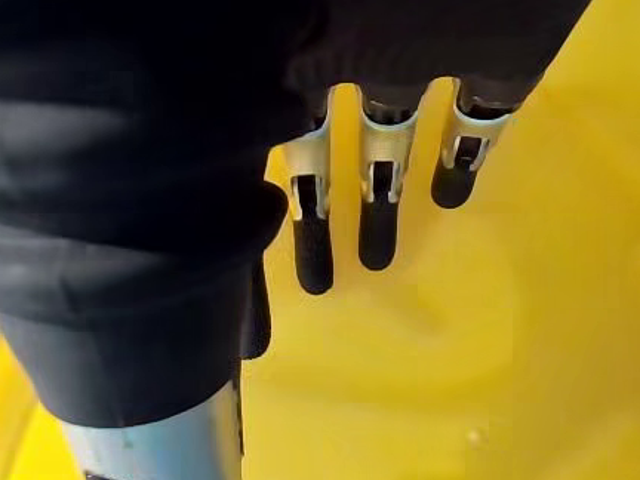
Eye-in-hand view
The range from the camera to the point at (350, 0) is 0.05 meters.
Of the pair the point at (9, 406) and the point at (544, 64), the one farther out is the point at (9, 406).
Of the point at (369, 239) and the point at (221, 365), the lower depth value goes to the point at (221, 365).
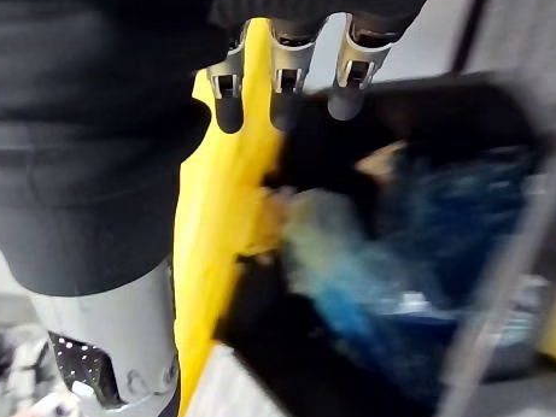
The range from the camera to the point at (358, 40) is 0.13 meters.
Of the pair the point at (74, 363) and the point at (546, 77), the one farther out is the point at (546, 77).
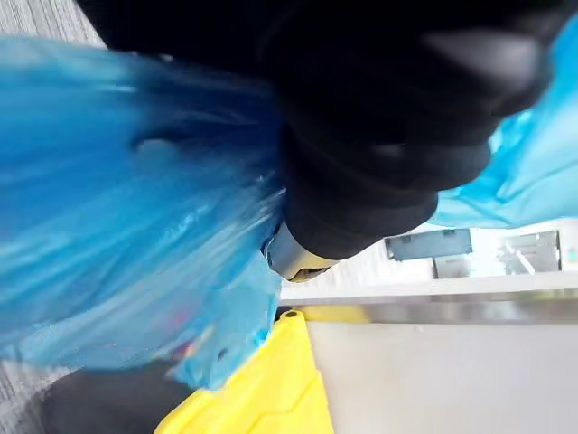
The range from the camera to the point at (29, 337) is 0.09 meters.
Of the pair the point at (101, 148) and the point at (330, 353), the one farther out is the point at (330, 353).
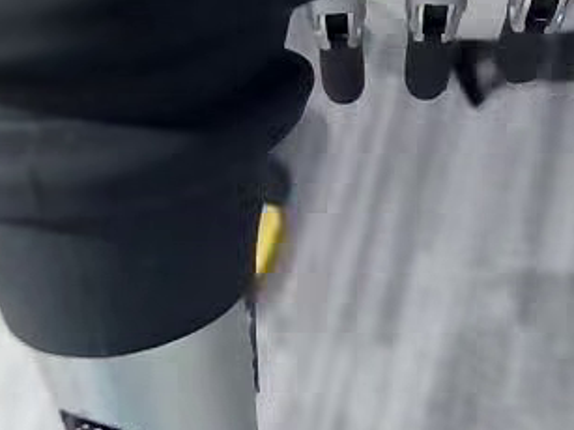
The range from the camera to the point at (180, 378) is 0.09 meters.
Of the pair the point at (537, 227) and the point at (350, 262), the one farther out is the point at (350, 262).
